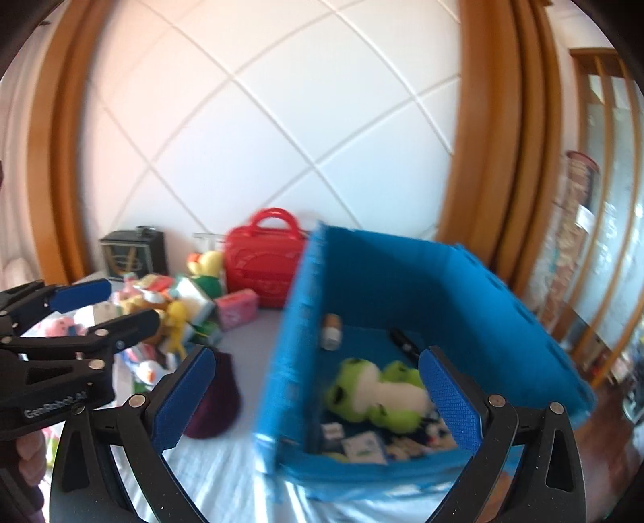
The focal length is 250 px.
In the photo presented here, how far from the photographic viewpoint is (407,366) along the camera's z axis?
59.8 centimetres

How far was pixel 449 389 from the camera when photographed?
0.259ft

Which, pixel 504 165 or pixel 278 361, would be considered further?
pixel 504 165

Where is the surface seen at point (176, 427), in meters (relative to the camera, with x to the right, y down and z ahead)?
(-0.052, 0.056, 0.067)

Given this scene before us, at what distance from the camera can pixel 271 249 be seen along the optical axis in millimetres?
674

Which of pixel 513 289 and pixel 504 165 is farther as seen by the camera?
pixel 513 289

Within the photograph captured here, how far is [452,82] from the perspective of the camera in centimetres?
56.9

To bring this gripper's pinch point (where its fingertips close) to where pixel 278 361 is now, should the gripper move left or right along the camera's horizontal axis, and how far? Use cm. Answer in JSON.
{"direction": "left", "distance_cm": 3.7}

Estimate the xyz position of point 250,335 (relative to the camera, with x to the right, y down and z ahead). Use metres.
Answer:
(-0.181, 0.167, 0.650)

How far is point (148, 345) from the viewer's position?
417 millimetres

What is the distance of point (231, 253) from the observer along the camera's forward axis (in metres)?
0.67

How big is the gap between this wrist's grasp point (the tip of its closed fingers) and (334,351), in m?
0.53

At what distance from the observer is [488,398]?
2.54 inches

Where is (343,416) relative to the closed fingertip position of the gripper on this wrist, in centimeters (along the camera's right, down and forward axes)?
(4.8, 23.1, 28.5)

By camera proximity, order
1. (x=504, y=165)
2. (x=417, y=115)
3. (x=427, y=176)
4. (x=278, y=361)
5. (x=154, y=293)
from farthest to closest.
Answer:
(x=427, y=176), (x=417, y=115), (x=504, y=165), (x=154, y=293), (x=278, y=361)

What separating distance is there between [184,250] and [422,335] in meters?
0.88

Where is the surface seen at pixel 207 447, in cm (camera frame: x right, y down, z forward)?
(-20.4, 32.2, 34.8)

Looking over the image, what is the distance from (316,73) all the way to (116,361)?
3.033 feet

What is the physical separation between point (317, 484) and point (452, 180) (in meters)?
0.80

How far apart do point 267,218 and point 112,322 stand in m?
0.68

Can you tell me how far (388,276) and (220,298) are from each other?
46.1 cm

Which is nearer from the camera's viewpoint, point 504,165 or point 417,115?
point 504,165

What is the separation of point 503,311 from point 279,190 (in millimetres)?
703

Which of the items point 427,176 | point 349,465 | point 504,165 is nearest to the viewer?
point 349,465

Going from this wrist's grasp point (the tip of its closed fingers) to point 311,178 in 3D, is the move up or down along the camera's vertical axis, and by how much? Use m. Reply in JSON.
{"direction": "up", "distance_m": 0.339}

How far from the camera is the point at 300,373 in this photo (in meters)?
0.21

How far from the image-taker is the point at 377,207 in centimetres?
78.8
